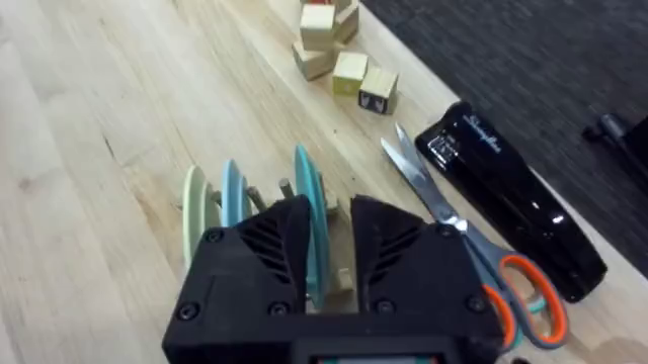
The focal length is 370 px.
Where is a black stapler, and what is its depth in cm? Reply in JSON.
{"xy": [517, 197], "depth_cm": 28.3}
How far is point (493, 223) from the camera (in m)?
0.315
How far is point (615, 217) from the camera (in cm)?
118.6
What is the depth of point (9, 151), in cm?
37.8
